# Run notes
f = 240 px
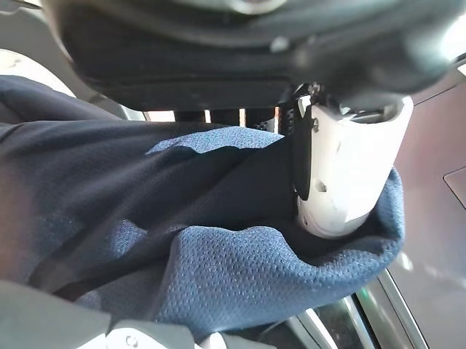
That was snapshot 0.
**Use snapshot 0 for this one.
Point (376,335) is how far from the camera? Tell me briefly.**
Approximately 0.216 metres.

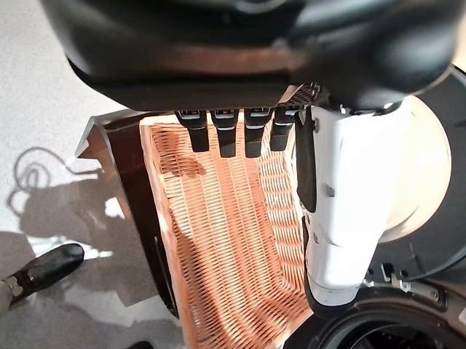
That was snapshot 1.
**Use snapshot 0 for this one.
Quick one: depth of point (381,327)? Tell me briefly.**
Roughly 0.217 metres from the viewpoint.

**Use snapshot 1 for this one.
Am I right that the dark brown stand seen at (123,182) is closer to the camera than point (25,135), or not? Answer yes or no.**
Yes

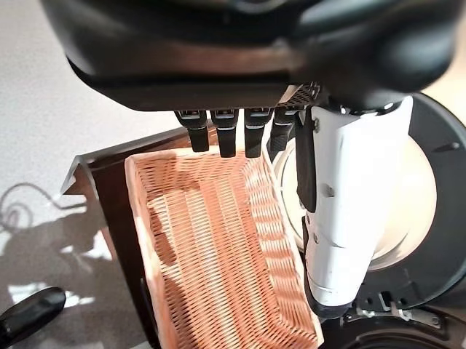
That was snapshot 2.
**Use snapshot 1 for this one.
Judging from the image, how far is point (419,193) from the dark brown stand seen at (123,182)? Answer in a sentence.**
The distance is about 0.423 metres.

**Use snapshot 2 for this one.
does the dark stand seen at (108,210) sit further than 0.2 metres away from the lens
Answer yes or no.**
Yes

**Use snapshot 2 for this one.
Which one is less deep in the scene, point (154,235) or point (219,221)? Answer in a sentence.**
Point (154,235) is nearer.

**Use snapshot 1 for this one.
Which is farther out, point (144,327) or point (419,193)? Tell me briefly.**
point (144,327)

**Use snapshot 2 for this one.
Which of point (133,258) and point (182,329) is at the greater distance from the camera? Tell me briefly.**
Point (133,258).

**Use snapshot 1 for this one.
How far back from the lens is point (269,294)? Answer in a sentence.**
It's roughly 0.408 metres from the lens.

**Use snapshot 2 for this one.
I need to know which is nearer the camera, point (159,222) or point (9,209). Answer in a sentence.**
I'd say point (159,222).

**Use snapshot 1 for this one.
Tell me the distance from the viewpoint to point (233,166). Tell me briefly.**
0.413 metres from the camera.

